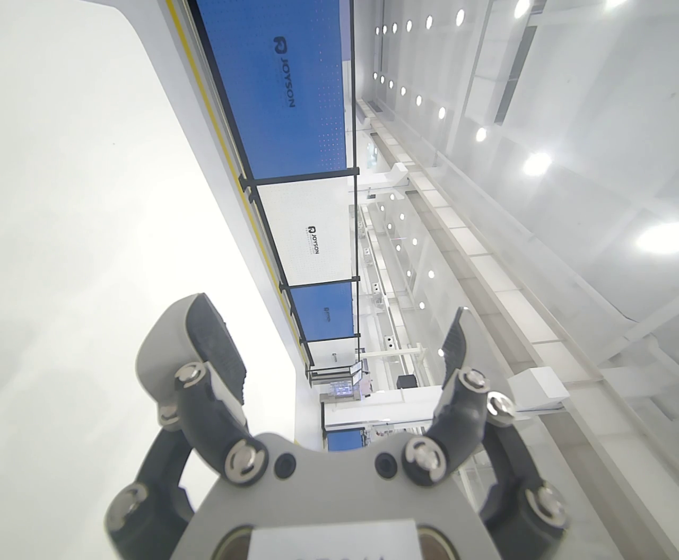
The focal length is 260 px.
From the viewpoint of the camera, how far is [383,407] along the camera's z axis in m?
4.771

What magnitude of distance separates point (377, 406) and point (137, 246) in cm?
517.7

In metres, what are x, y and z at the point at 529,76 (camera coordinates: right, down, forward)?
(3.238, -3.621, 3.818)

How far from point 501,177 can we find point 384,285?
3.693 metres

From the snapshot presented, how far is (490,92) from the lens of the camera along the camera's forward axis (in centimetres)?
449.1

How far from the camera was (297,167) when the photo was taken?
213.7cm

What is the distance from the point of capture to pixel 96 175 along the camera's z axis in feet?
0.717

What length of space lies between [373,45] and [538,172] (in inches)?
293.85

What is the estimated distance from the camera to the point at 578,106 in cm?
320.7

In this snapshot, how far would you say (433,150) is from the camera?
611.2 cm

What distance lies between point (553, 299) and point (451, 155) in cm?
391.4

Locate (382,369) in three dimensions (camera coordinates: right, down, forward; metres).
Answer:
(1.246, 1.910, 6.142)

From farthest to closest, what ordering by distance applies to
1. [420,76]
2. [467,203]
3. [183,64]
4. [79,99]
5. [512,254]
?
[420,76] → [467,203] → [512,254] → [183,64] → [79,99]

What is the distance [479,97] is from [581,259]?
379.7 centimetres

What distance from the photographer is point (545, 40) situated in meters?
3.499

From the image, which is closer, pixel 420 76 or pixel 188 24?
pixel 188 24

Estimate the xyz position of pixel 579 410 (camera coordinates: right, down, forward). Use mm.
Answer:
(3160, 1489, 2985)

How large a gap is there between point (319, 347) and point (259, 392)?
338.3cm

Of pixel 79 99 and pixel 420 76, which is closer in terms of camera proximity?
pixel 79 99

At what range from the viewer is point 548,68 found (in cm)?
352.6

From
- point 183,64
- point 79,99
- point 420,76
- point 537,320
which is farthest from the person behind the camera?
point 420,76

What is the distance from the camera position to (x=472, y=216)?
16.881 feet
